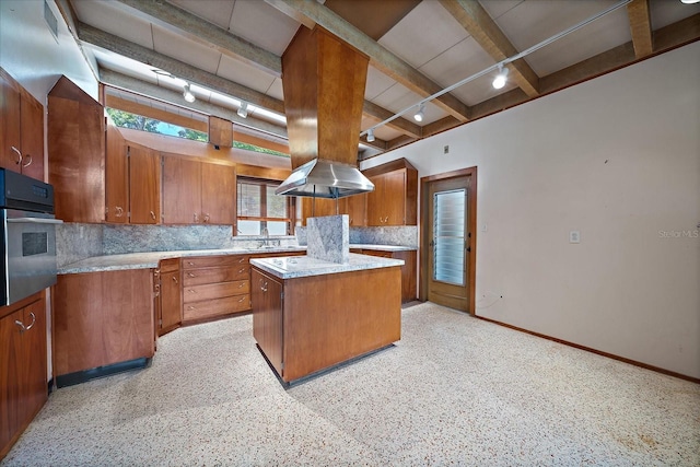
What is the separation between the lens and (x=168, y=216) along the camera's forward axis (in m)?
3.40

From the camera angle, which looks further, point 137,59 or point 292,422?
point 137,59

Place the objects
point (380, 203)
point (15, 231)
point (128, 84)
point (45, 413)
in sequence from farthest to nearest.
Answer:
point (380, 203) → point (128, 84) → point (45, 413) → point (15, 231)

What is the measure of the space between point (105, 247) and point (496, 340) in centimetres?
505

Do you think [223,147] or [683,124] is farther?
[223,147]

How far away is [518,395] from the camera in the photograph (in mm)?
1857

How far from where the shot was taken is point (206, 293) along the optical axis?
331cm

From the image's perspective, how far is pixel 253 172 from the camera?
4.17m

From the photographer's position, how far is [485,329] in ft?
10.2

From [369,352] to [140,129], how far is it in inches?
173

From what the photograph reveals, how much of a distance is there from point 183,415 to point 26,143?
6.77 ft

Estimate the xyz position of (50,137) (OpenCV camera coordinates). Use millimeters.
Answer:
(-2409, -775, 1927)

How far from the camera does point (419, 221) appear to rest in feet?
14.4

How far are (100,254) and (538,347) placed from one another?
5.38 meters

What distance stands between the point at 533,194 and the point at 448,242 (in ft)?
4.52

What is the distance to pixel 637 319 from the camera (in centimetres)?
229

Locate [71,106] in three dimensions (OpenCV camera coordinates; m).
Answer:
(-2.33, -1.06, 2.01)

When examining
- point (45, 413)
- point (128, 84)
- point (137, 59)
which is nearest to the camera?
point (45, 413)

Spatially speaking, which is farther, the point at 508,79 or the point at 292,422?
the point at 508,79

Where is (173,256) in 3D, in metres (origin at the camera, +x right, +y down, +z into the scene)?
(-2.24, 0.29, 3.04)

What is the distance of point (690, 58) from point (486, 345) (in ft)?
10.2

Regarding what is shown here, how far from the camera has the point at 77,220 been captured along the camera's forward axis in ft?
6.79

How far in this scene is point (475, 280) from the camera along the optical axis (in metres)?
3.57
